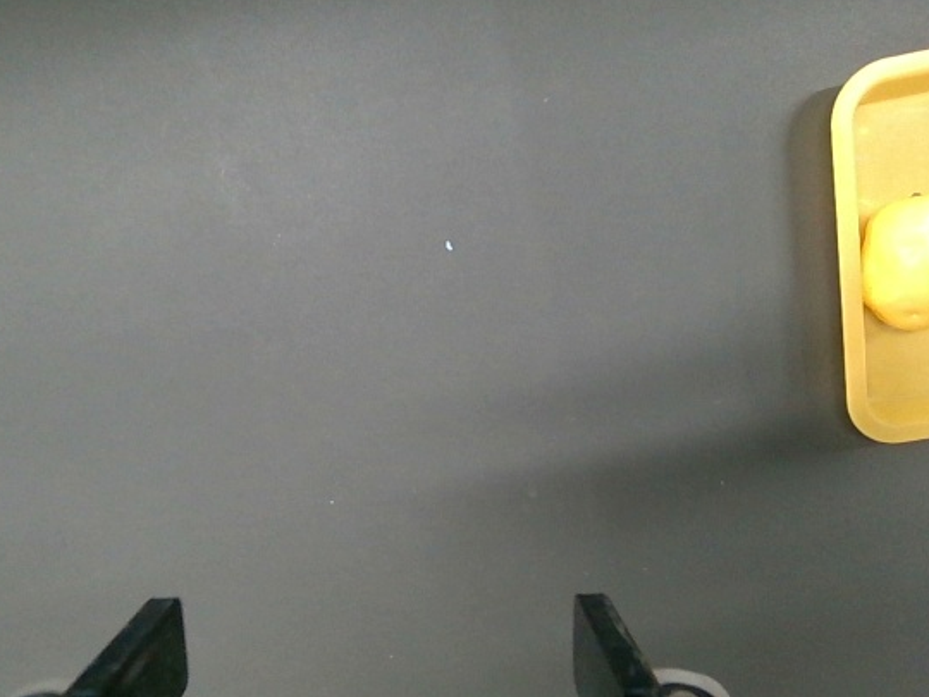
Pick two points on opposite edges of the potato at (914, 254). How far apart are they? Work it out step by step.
Real size ≈ 9.0 cm
Edge pixels: (914, 195), (914, 329)
Apparent size = 329 − 195 = 134 px
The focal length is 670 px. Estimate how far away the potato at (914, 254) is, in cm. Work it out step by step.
Distance from the camera = focal length × real size ÷ apparent size = 670 × 9.0 ÷ 134 = 45.0 cm
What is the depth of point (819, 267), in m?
0.487
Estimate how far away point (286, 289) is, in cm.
50.4
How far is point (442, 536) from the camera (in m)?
0.540
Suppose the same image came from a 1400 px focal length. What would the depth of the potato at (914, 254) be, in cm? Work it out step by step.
Distance from the camera = focal length × real size ÷ apparent size = 1400 × 9.0 ÷ 134 = 94.0 cm
